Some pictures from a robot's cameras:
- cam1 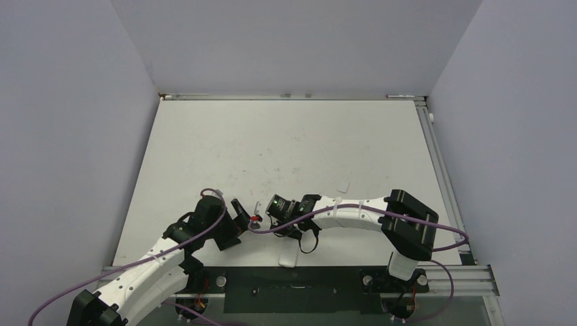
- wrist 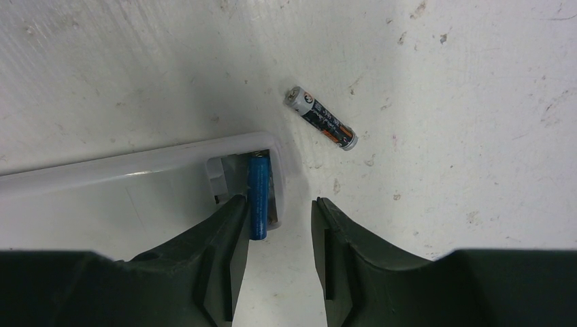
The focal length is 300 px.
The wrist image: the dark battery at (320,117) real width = 1.0 cm.
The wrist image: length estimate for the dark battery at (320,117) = 4.3 cm.
